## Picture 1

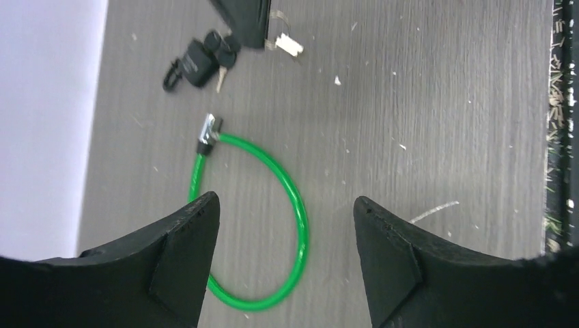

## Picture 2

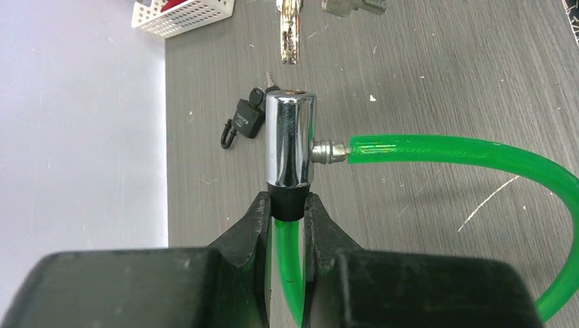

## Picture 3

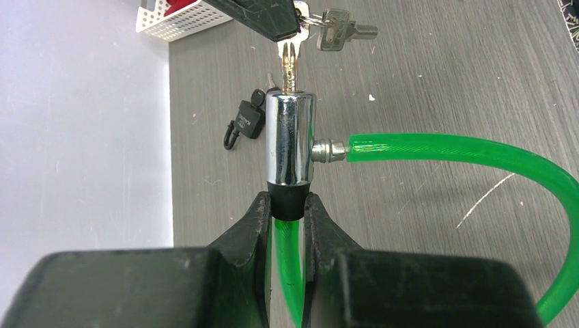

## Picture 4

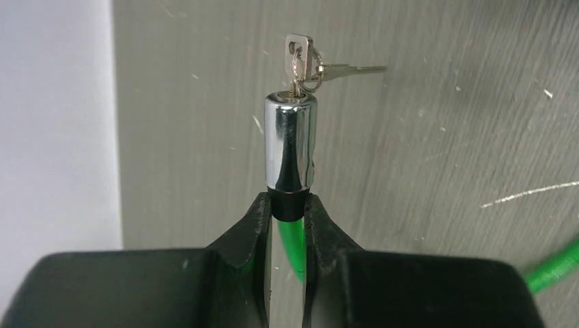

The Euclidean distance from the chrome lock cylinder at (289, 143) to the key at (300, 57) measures 0.039 m.
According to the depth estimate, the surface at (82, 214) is 0.556 m from the camera.
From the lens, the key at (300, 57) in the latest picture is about 0.128 m away.
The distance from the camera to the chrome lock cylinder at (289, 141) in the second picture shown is 0.120 m.
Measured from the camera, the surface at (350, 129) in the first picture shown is 0.327 m away.
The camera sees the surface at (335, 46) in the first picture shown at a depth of 0.345 m.
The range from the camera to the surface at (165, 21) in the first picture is 0.501 m.
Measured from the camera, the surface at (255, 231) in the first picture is 0.374 m away.
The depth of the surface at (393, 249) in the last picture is 0.299 m.
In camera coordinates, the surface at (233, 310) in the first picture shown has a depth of 0.378 m.
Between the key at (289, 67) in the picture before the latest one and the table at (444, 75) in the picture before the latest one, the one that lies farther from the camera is the table.
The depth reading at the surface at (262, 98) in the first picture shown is 0.388 m.
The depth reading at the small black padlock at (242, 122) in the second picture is 0.495 m.
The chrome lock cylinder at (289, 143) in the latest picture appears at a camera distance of 0.120 m.
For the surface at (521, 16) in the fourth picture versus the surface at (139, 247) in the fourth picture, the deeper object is the surface at (139, 247) in the fourth picture.
